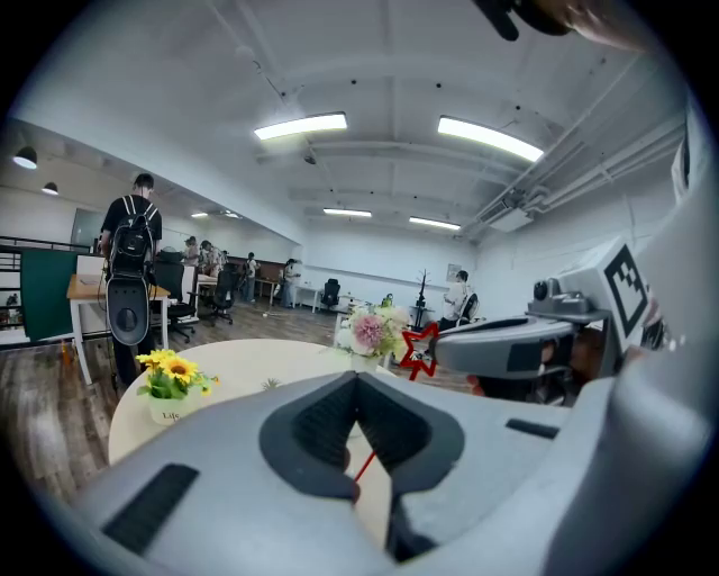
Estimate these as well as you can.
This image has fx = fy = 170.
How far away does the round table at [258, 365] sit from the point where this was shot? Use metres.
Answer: 0.60 meters.
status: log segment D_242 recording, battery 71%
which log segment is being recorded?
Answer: it's recording log segment D_242.
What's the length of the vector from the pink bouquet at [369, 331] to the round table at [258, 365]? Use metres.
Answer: 0.56 meters.
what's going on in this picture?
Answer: a gripper holds a thin red stick over a round table with flowers on it, in a big white room where several people are standing around in the background.
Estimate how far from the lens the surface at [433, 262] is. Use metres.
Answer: 4.66 meters.
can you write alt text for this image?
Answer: fisheye view from a gripper above a round table with potted flowers in a bright, open workspace.
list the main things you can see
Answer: gripper jaws, red star shape, yellow flowers, pink and white flowers, round table, office chairs, people, ceiling lights
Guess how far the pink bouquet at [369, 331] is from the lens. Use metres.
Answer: 0.32 meters.
